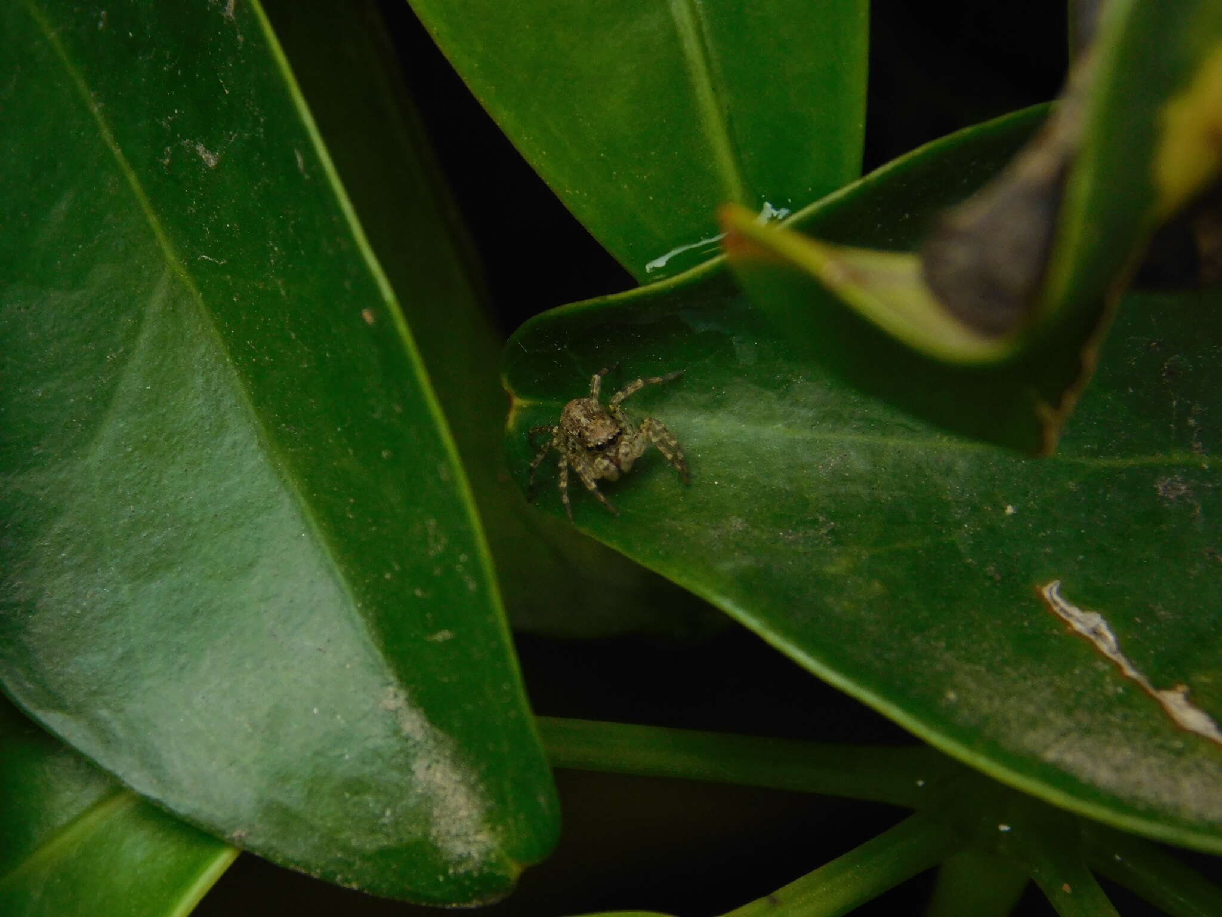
Do you know how wide the jumping spider at x=604, y=439 is? (Unit: cm) A rough figure will do. Return JSON.
=> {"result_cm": 1}
How far back from the lens is the jumping spider at x=604, y=439? (Unit: cm) A rough figure will do. Return JSON.
=> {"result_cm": 12}
